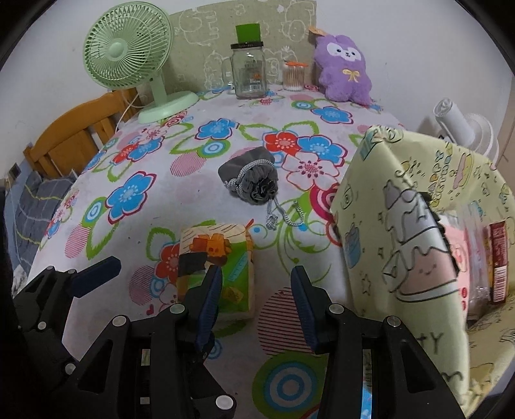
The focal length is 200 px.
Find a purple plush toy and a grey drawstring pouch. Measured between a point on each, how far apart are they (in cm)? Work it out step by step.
Purple plush toy: at (344, 77), depth ≈ 32.8 cm
Grey drawstring pouch: at (249, 175), depth ≈ 17.2 cm
Offset across the image ≈ 34.8 cm
Depth offset = 32.8 - 17.2 = 15.6 cm
Straight-line distance = √(offset across the image² + depth offset²) = √(34.8² + 15.6²) = 38.1 cm
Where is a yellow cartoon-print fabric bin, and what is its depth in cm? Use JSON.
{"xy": [401, 272], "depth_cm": 6.8}
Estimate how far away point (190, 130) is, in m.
0.32
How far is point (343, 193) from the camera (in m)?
0.14
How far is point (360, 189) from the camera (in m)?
0.11
